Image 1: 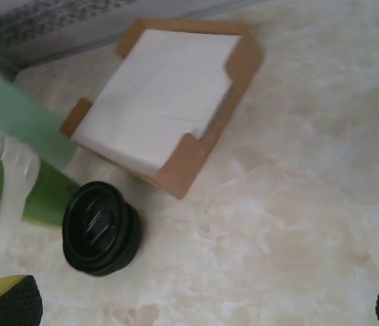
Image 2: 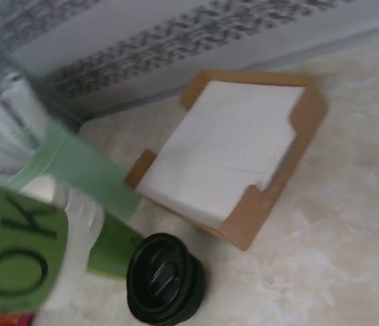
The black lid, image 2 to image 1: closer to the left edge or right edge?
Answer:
left edge
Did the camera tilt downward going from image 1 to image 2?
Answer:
no
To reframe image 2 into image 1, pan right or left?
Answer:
right
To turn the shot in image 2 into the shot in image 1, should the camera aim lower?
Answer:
yes
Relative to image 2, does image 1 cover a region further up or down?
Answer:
down
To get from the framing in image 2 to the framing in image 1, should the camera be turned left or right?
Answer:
right
